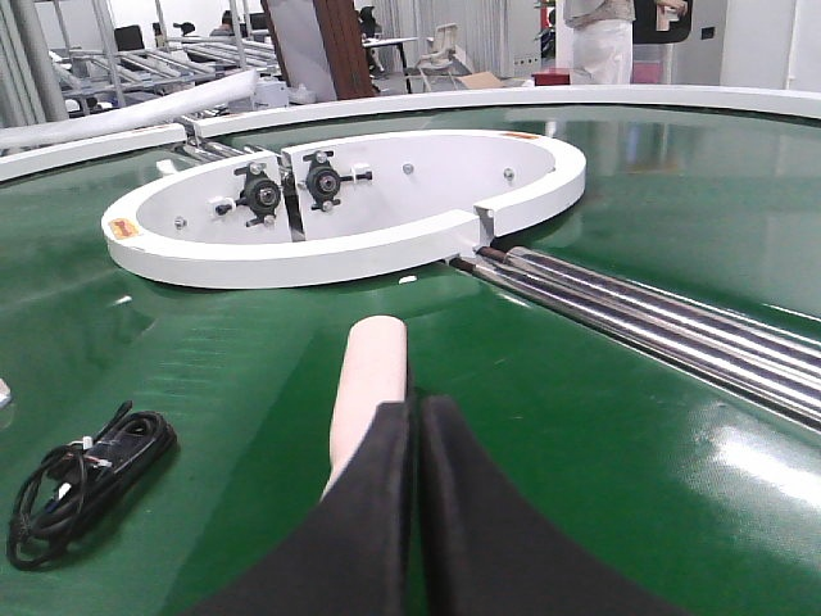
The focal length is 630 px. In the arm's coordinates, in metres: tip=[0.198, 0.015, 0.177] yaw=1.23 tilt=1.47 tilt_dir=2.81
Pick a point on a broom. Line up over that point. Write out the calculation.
Broom: pixel (370, 372)
Where the gripper would land: below the picture
Error right in the picture ≈ -0.031 m
Error up in the picture ≈ 0.208 m
Picture right, in the arm's axes = (cos(yaw), sin(yaw)) = (cos(1.23), sin(1.23)) = (0.334, 0.942)
Picture up, in the arm's axes = (-sin(yaw), cos(yaw)) = (-0.942, 0.334)
Move = error right * picture right + error up * picture up = -0.031 * (0.334, 0.942) + 0.208 * (-0.942, 0.334) = (-0.206, 0.040) m
New position = tip + move = (0.198, 0.015) + (-0.206, 0.040) = (-0.008, 0.055) m
Distance to move = sqrt((-0.206)^2 + 0.040^2) = 0.210 m
Lined up to begin with (within 0.02 m)? 0.210 >= 0.02, so no
